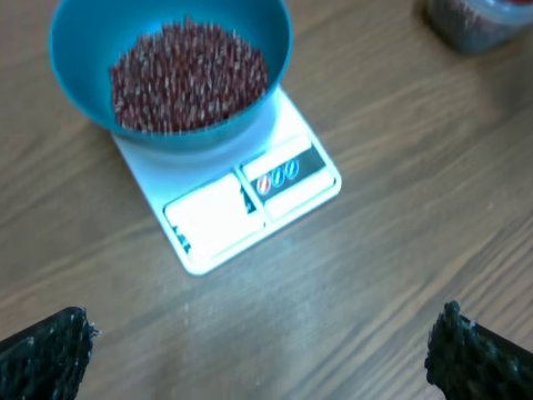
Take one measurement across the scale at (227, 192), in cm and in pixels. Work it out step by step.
Physical span ≈ 15.2 cm
Opposite edges: (152, 208), (306, 122)
Span in pixels = sqrt((306 - 152)^2 + (208 - 122)^2) = 176 px
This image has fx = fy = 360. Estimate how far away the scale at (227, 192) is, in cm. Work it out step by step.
Depth = focal length * physical span / span in pixels = 360 * 15.2 / 176 = 31.1 cm
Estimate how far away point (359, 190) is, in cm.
32.9
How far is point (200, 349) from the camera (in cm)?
28.1
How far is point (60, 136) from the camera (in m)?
0.332
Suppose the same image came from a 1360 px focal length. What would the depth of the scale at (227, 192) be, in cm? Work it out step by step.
Depth = focal length * physical span / span in pixels = 1360 * 15.2 / 176 = 117.5 cm
